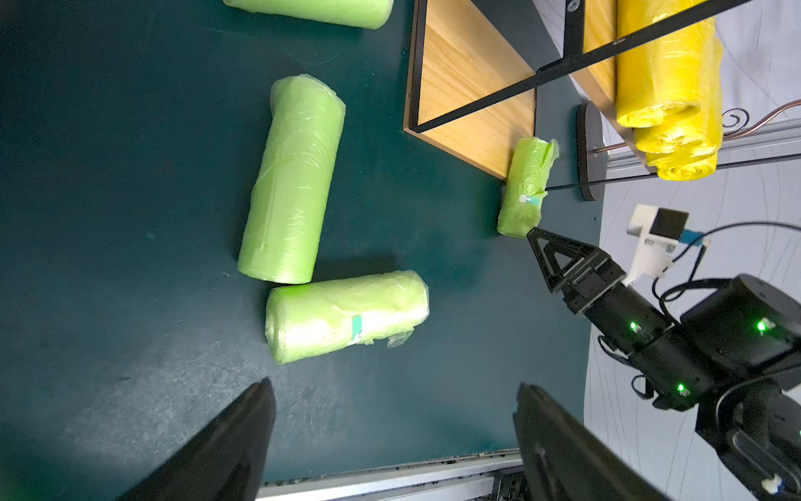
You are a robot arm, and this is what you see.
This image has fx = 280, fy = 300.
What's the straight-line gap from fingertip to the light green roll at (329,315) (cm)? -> 12.4 cm
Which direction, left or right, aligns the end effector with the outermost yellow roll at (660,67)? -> right
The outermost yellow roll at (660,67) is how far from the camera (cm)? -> 18.6 cm
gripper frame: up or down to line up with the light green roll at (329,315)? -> down
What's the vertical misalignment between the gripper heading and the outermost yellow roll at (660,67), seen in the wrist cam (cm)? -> up by 10.1 cm
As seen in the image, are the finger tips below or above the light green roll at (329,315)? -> below
